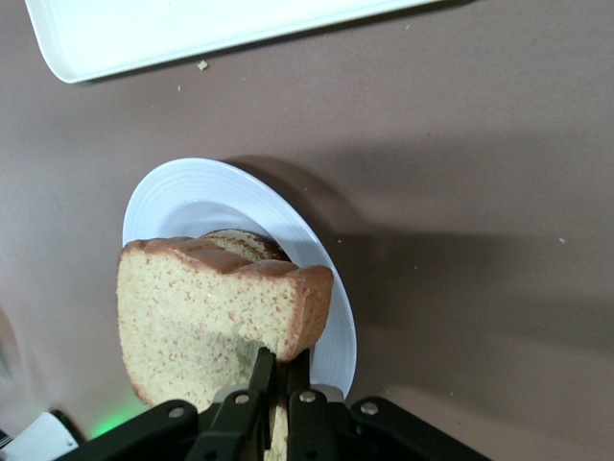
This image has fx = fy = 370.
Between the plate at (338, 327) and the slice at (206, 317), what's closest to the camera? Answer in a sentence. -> Of the plate at (338, 327) and the slice at (206, 317), the one in front from the camera's view is the slice.
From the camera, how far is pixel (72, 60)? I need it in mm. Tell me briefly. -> Pixel (72, 60) has a depth from the camera of 315 millimeters.
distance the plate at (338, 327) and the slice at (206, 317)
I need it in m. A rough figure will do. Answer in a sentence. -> The plate at (338, 327) and the slice at (206, 317) are 0.09 meters apart.
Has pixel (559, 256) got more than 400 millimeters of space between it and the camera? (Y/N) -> N
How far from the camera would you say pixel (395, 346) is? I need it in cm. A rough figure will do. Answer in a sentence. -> From the viewpoint of this photo, pixel (395, 346) is 24 centimeters away.
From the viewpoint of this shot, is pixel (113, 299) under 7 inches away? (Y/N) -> N
